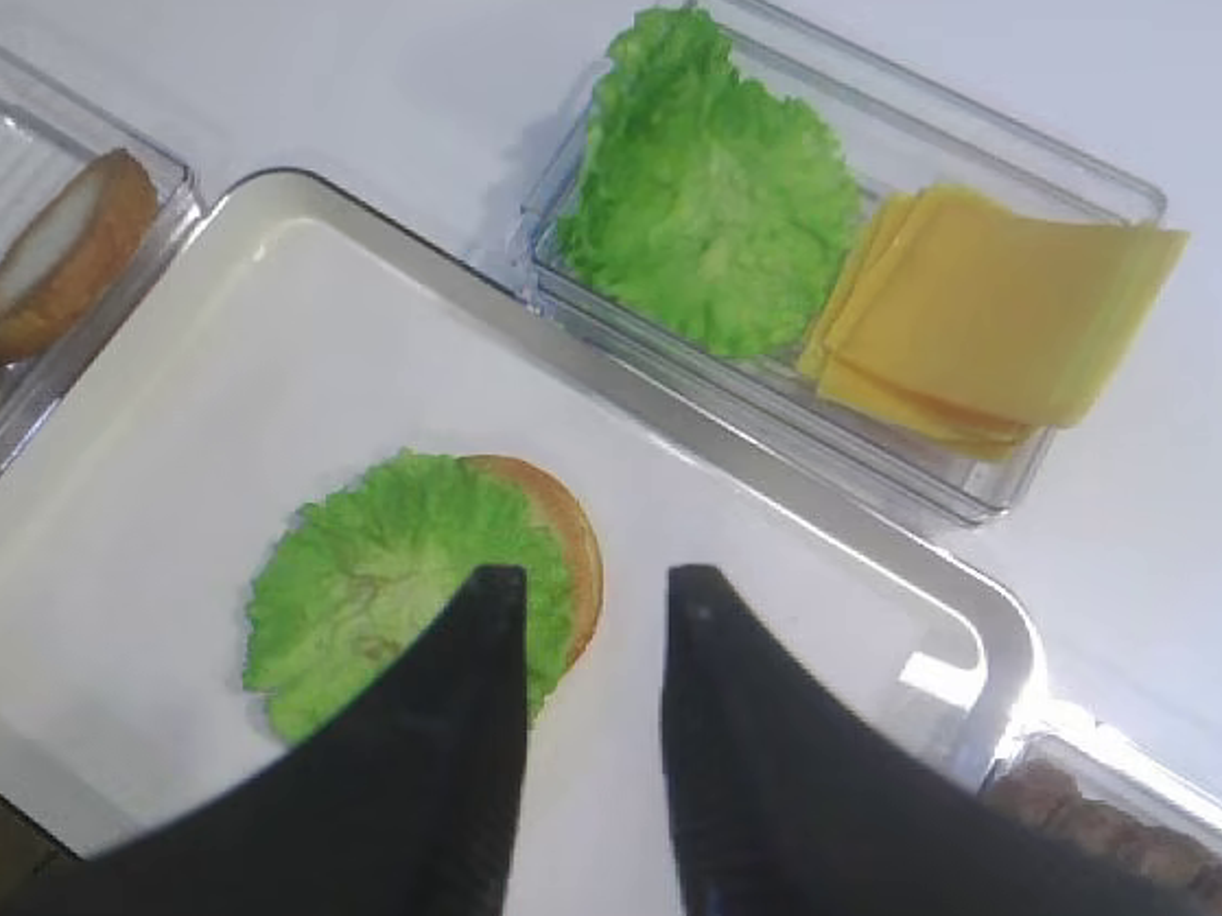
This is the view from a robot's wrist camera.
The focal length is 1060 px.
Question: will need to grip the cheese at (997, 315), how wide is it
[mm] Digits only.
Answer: 95

